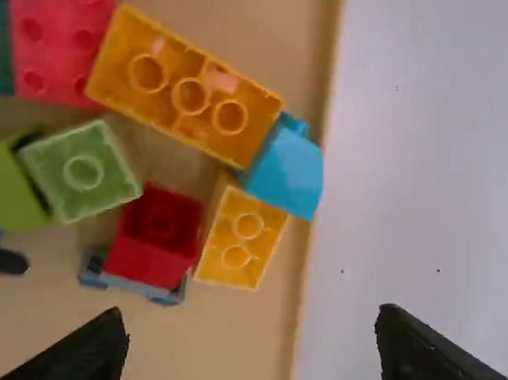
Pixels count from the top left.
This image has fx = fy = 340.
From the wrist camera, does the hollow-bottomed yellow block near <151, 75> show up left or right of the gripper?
Pretty sure it's left.
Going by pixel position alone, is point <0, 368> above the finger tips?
No.
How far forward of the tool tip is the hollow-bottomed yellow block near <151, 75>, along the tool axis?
I'd say 2.2 inches.
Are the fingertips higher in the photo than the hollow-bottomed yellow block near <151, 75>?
No.
